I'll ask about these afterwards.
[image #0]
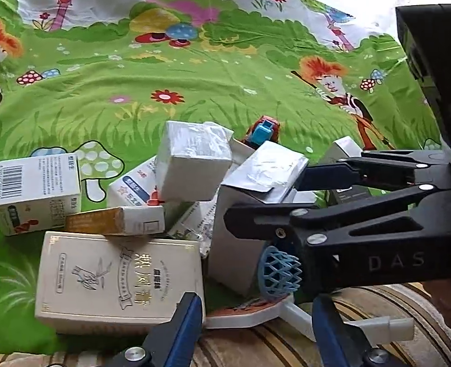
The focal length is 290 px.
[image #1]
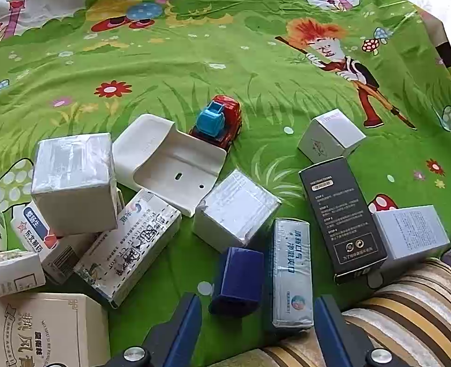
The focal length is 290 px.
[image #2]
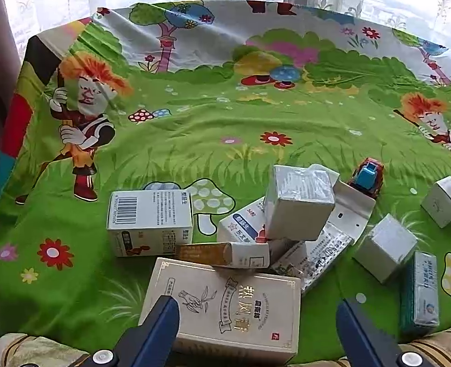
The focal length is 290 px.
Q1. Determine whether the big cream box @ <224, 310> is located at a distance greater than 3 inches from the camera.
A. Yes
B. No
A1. A. Yes

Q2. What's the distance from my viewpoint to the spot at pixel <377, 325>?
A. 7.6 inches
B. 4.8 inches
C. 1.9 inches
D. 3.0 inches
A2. A. 7.6 inches

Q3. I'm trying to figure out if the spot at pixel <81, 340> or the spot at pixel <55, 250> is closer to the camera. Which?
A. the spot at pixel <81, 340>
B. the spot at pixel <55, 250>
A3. A. the spot at pixel <81, 340>

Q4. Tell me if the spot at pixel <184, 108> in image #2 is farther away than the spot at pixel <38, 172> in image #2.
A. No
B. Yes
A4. B. Yes

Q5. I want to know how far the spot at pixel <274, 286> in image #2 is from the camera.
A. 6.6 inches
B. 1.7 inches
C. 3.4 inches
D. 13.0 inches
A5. A. 6.6 inches

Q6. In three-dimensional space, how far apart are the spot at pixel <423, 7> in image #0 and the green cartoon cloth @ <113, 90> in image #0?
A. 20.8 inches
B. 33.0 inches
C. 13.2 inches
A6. C. 13.2 inches

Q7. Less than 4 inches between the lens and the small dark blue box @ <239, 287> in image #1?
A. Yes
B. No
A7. B. No

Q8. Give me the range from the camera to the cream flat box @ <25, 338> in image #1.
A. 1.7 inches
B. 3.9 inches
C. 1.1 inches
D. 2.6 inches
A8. B. 3.9 inches

